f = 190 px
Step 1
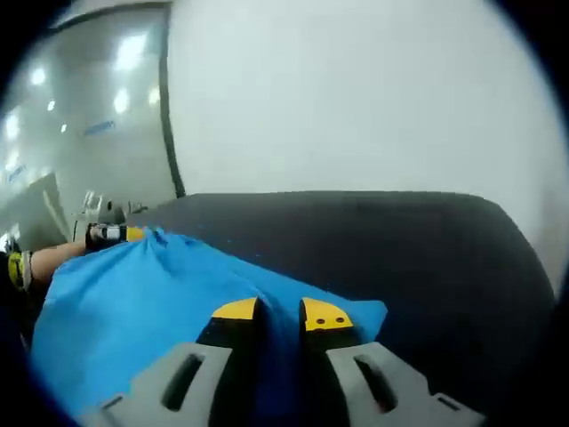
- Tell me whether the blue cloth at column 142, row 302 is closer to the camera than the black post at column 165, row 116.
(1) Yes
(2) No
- 1
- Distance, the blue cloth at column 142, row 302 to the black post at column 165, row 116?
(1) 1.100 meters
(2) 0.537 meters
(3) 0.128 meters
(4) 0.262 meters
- 1
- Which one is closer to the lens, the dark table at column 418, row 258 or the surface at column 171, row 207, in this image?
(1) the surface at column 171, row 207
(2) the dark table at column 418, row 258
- 2
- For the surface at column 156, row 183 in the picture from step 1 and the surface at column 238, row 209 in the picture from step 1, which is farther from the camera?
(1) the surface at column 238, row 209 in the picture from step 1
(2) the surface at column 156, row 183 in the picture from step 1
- 2
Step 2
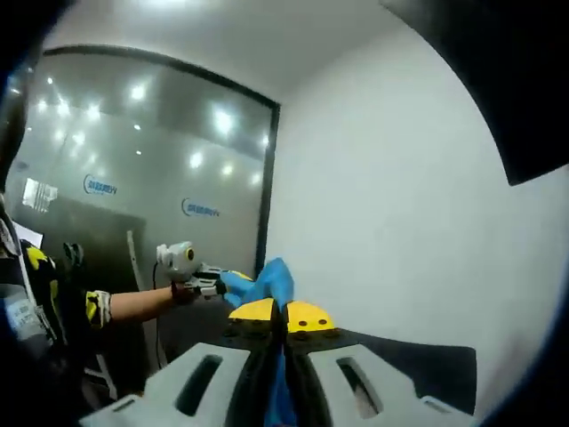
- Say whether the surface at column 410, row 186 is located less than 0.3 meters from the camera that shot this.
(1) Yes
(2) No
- 2
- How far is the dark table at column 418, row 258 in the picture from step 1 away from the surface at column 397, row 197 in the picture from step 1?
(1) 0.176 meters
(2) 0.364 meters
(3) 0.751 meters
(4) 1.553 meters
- 1
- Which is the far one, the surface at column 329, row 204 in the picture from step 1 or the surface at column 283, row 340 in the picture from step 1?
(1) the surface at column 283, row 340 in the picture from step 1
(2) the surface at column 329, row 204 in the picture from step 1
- 2
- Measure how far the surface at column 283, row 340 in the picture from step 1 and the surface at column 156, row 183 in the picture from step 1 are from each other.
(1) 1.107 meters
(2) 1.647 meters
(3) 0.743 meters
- 1
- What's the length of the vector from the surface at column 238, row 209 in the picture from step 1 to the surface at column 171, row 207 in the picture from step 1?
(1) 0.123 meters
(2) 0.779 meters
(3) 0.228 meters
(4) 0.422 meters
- 4
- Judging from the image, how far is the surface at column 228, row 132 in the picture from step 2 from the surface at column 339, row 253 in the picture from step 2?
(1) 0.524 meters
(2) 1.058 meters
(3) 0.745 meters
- 2
